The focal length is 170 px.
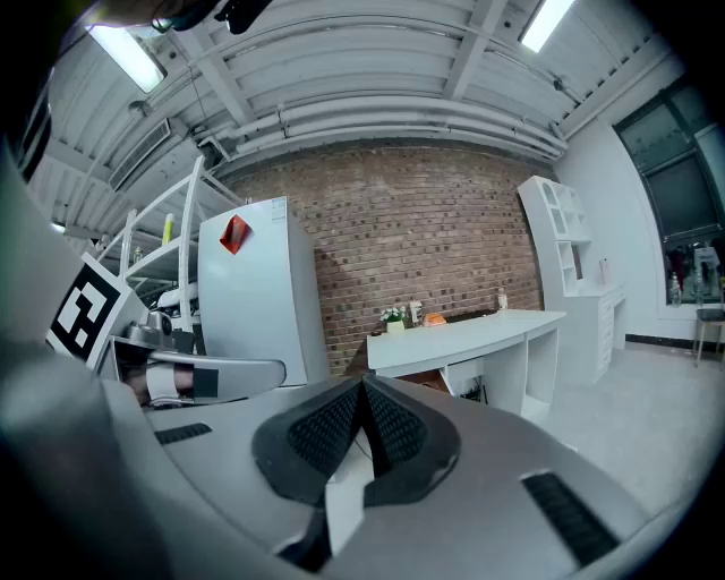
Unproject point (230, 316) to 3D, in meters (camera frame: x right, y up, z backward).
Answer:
(-0.584, -0.112, -0.632)

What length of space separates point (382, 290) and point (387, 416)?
1189mm

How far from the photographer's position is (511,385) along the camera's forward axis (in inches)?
30.69

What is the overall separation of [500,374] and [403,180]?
5.391 feet

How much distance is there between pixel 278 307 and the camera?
2.109 feet

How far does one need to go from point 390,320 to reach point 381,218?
783mm

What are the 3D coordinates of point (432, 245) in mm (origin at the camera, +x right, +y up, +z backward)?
(531, 360, -1273)

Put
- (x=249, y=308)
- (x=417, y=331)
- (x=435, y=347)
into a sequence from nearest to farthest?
(x=249, y=308)
(x=435, y=347)
(x=417, y=331)

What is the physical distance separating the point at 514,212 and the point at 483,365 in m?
1.487

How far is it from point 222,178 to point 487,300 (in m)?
2.817

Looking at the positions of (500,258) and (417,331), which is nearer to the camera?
(417,331)

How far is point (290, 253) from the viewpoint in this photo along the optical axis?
2.239 ft

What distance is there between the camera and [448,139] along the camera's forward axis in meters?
1.326

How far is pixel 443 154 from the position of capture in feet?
4.310

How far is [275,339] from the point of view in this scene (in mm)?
636

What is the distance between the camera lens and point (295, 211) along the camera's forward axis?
127.9cm

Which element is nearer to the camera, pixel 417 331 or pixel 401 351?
pixel 401 351

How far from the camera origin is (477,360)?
1.075 metres

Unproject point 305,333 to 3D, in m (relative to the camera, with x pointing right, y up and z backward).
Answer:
(-0.270, -0.194, -0.744)

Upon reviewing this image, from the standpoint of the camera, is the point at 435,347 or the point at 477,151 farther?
the point at 477,151

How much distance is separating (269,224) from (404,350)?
83.4 cm

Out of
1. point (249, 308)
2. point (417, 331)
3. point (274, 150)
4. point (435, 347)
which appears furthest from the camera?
point (274, 150)

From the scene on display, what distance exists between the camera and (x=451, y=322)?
113.8 centimetres
